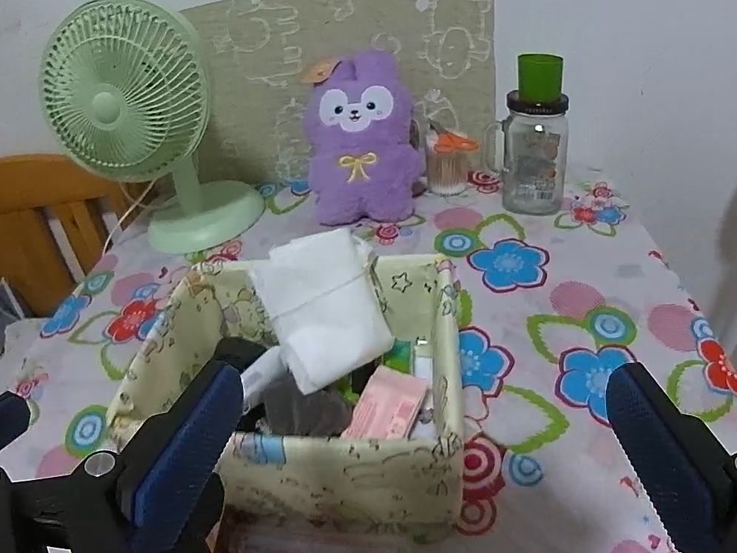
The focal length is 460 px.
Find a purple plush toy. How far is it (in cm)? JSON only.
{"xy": [362, 149], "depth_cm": 52.2}
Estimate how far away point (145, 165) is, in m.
0.435
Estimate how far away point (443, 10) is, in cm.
55.0
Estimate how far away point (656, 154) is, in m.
0.654
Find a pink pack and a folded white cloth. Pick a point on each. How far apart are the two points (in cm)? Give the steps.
Pink pack: at (390, 402), depth: about 28.6 cm
Folded white cloth: at (327, 305), depth: about 27.7 cm
Offset across the image: about 7.6 cm
Depth offset = 28.6 - 27.7 = 0.9 cm
Distance = sqrt(offset across the image^2 + depth offset^2) = sqrt(7.6^2 + 0.9^2) = 7.7 cm
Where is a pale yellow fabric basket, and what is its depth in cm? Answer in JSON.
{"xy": [346, 462], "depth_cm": 19.2}
